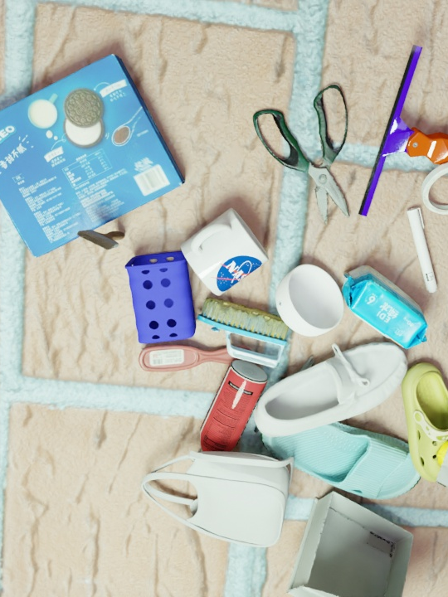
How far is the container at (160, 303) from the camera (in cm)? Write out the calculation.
Edge pixels: (153, 253), (166, 342)
Actual span across the view: about 12.9 cm
Span in the image = sqrt((166 - 153)^2 + (342 - 253)^2) = 90 px
Focal length: about 760 px
Depth = focal length * actual span / span in the image = 760 * 12.9 / 90 = 108.9 cm
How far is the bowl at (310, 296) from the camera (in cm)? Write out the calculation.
Edge pixels: (310, 264), (310, 337)
Actual span across the view: about 10.7 cm
Span in the image = 337 - 264 = 73 px
Depth = focal length * actual span / span in the image = 760 * 10.7 / 73 = 111.4 cm
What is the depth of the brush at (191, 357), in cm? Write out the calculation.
Edge pixels: (138, 357), (233, 357)
Actual span across the view: about 14.2 cm
Span in the image = 233 - 138 = 95 px
Depth = focal length * actual span / span in the image = 760 * 14.2 / 95 = 113.6 cm
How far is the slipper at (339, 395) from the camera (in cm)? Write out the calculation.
Edge pixels: (252, 415), (407, 359)
Actual span across the view: about 24.4 cm
Span in the image = sqrt((407 - 252)^2 + (415 - 359)^2) = 165 px
Depth = focal length * actual span / span in the image = 760 * 24.4 / 165 = 112.4 cm
